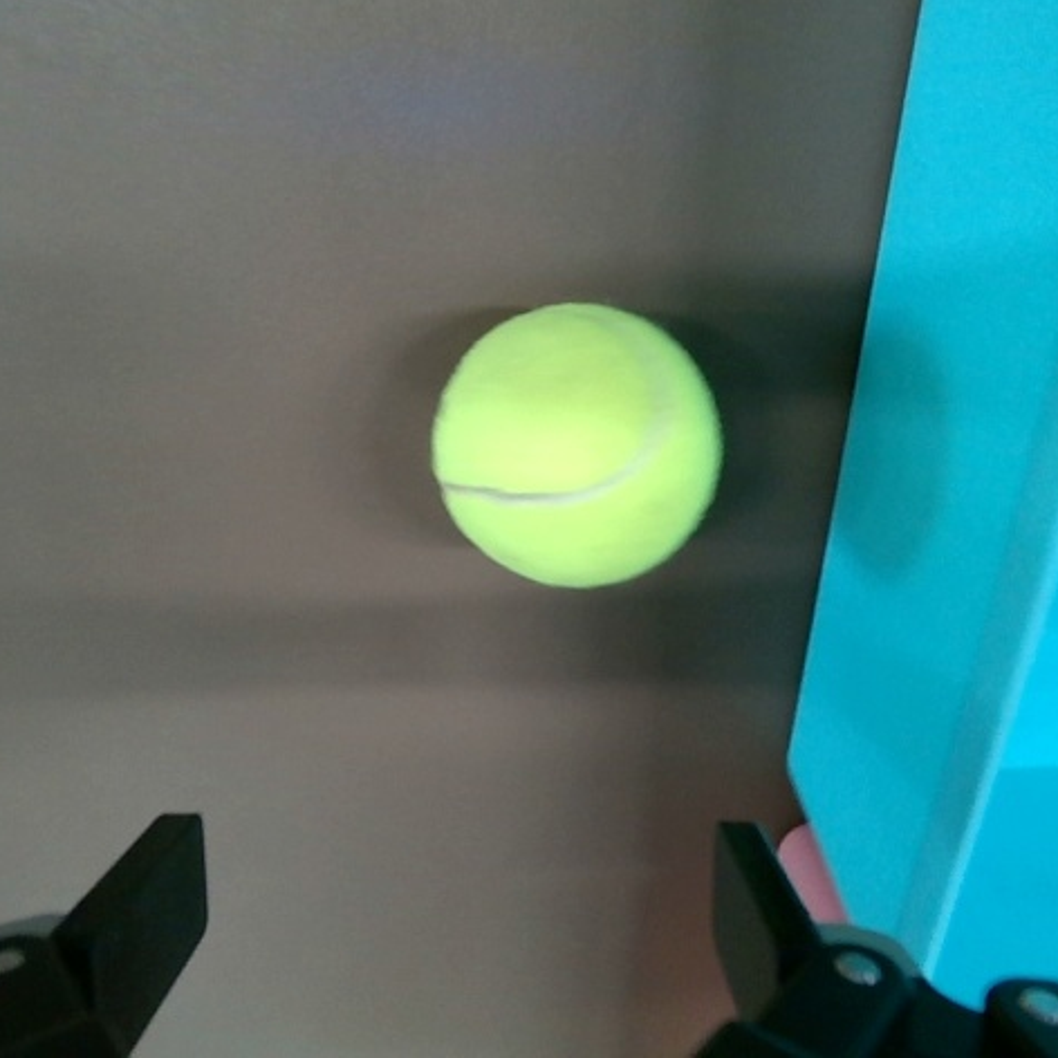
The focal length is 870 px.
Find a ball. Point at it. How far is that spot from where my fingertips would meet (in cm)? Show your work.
Where the fingertips would meet: pixel (466, 839), depth ≈ 16.4 cm
Ball: pixel (579, 447), depth ≈ 18.1 cm
Forward = object depth − fingertip depth = 18.1 − 16.4 = 1.7 cm
Right of the fingertips ≈ 2.2 cm
Down from the fingertips ≈ -7.6 cm
Distance = √(forward² + right² + down²) = √(1.7² + 2.2² + (-7.6)²) = 8.1 cm
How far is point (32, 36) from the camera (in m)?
0.197
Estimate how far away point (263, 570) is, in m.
0.254
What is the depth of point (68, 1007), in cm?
9.8
